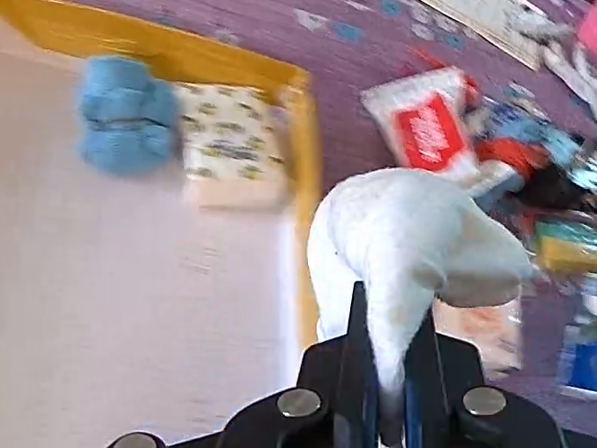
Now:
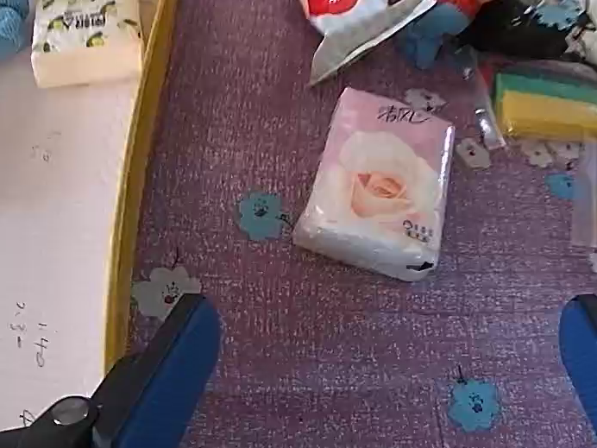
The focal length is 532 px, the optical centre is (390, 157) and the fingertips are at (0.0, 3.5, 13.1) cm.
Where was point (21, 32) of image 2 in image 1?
[170, 149]
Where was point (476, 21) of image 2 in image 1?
[529, 182]
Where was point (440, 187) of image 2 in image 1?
[518, 314]
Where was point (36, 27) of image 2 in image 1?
[190, 149]
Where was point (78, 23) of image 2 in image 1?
[231, 154]
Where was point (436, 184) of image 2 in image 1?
[515, 311]
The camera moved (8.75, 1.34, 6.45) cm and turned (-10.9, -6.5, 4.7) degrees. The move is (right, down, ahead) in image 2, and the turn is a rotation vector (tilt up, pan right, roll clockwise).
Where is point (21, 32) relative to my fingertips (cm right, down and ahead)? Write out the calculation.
Match in image 1: (170, 149)
Lens distortion: too large to triangulate
Depth by eye ≈ 20.1 cm
Right of the camera ≈ -17.4 cm
Down from the camera ≈ -5.9 cm
Offset = (right, down, depth) - fingertips = (-17.4, -5.9, 20.1) - (0.0, 3.5, 13.1) = (-17.4, -9.4, 7.0) cm
Would the fingertips close on that exact spot? no
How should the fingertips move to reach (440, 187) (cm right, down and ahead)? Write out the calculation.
Match in image 1: (518, 314)
Lens distortion: small
Corrected for the turn = (518, 314) rotated by (10.9, 6.5, -4.7) degrees = (587, 199)
Parallax in x = 587 - 440 = 147 px
Pixels from centre = 587 - 390 = 197 px
Depth = (focal length * move right - pixels from centre * move ahead) / parallax = (532 * 8.75 - 197 * 6.45) / 147 = (4655 - 1270.65) / 147 = 3384.35 / 147 = 23.0 cm
Right of the camera = (x - centre x) * depth / focal length = (440 - 390) * 23.0 / 532 = 2.2 cm
Down from the camera = (y - centre y) * depth / focal length = (187 - 157) * 23.0 / 532 = 1.3 cm
Offset = (right, down, depth) - fingertips = (2.2, 1.3, 23.0) - (0.0, 3.5, 13.1) = (2.2, -2.2, 9.9) cm
Would the fingertips close on that exact spot? no
